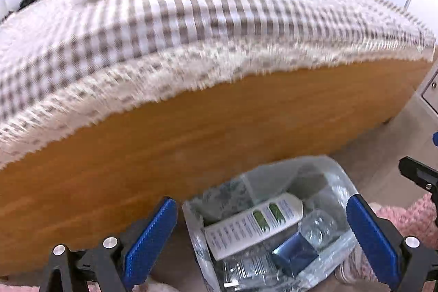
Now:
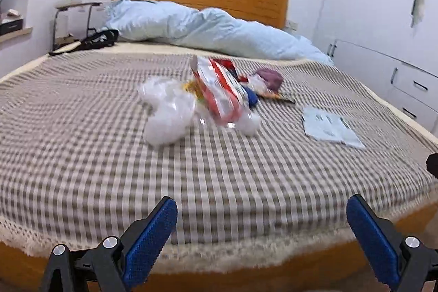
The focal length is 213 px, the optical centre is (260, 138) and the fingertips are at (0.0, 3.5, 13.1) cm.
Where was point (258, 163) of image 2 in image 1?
out of view
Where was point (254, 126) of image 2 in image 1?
out of view
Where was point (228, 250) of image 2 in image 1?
[156, 64]
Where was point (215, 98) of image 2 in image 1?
out of view
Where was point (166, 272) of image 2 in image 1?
[90, 119]
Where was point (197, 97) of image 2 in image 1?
out of view
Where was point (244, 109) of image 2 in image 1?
out of view
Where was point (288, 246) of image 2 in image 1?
[235, 54]
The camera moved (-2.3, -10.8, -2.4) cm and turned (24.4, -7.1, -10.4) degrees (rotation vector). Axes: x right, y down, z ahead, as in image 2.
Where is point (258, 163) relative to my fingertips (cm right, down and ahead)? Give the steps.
Match in image 1: out of view, so can't triangulate
Depth by eye: about 24.8 cm
Right of the camera = (x - centre x) * depth / focal length = (258 - 260) * 24.8 / 213 = -0.2 cm
Down from the camera = (y - centre y) * depth / focal length = (163 - 138) * 24.8 / 213 = 2.9 cm
From the fingertips = (right, down, depth) - fingertips = (-0.2, 2.9, 24.8) - (0.0, 3.5, 13.1) = (-0.2, -0.6, 11.7) cm
Would the fingertips close on that exact spot? no
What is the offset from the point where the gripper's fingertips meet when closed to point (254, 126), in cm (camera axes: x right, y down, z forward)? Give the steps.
Match in image 1: out of view, so can't triangulate
Depth by eye: about 29.0 cm
Right of the camera = (x - centre x) * depth / focal length = (254 - 260) * 29.0 / 213 = -0.8 cm
Down from the camera = (y - centre y) * depth / focal length = (126 - 138) * 29.0 / 213 = -1.6 cm
From the fingertips = (right, down, depth) - fingertips = (-0.8, -1.6, 29.0) - (0.0, 3.5, 13.1) = (-0.8, -5.1, 15.9) cm
Would the fingertips close on that exact spot? no
